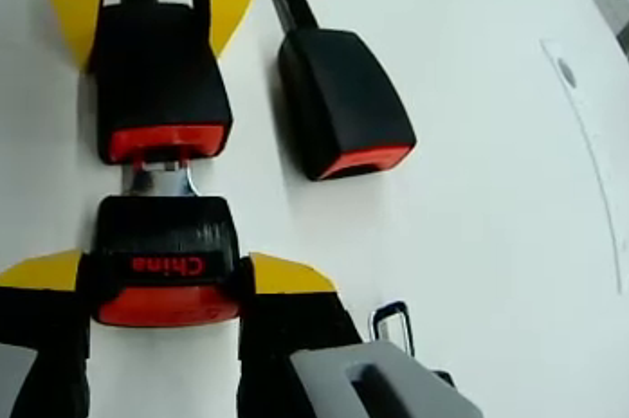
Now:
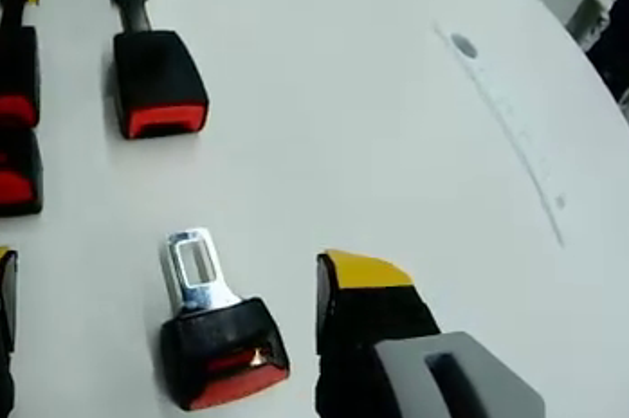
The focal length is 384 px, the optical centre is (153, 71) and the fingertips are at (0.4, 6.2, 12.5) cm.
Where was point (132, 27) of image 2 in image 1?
[295, 18]
